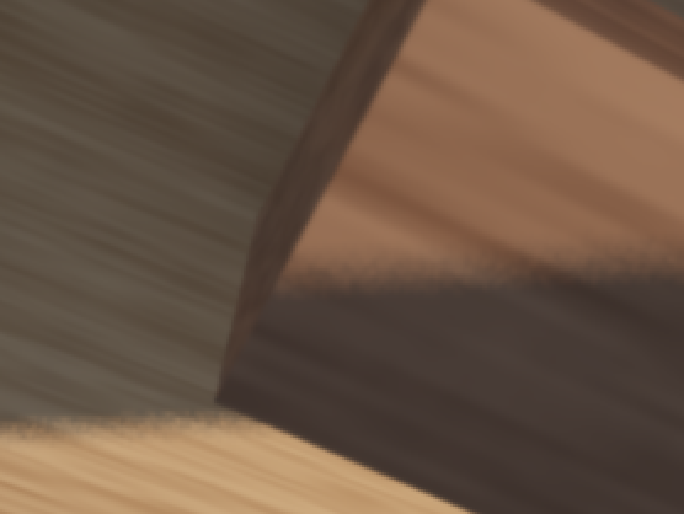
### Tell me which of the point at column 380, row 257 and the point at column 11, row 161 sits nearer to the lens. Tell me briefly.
Going with the point at column 380, row 257.

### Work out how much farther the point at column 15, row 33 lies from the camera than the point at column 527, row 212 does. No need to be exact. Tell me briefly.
41 mm farther.

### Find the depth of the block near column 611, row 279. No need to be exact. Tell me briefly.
112 mm, roughly.

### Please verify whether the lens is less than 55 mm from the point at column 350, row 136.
No

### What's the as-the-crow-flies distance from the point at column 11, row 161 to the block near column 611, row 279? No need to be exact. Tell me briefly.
77 mm

